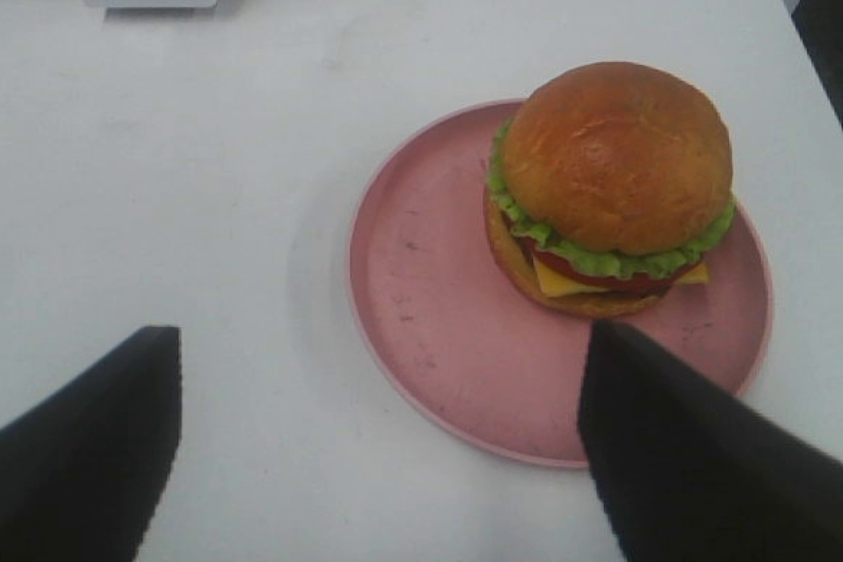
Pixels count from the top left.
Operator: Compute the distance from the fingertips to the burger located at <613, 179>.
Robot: about 22.0 centimetres
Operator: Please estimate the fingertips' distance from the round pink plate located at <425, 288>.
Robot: about 26.6 centimetres
